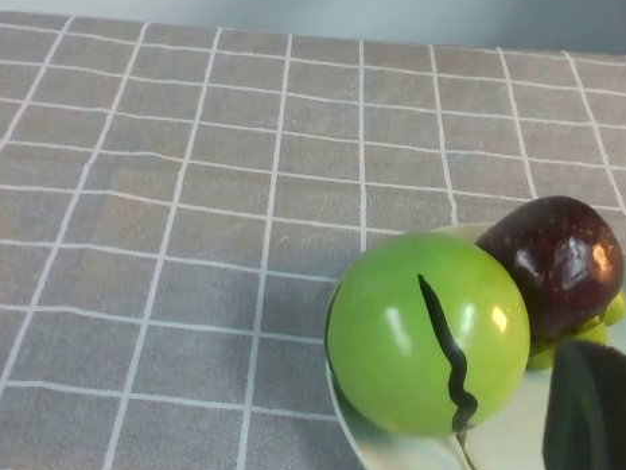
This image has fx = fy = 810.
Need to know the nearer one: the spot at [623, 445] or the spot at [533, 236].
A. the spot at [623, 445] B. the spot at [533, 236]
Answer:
A
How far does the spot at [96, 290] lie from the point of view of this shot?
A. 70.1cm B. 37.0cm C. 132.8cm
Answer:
B
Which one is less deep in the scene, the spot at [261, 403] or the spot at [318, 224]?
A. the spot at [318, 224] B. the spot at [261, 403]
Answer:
B
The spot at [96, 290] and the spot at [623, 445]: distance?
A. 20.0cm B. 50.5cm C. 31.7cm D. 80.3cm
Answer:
C
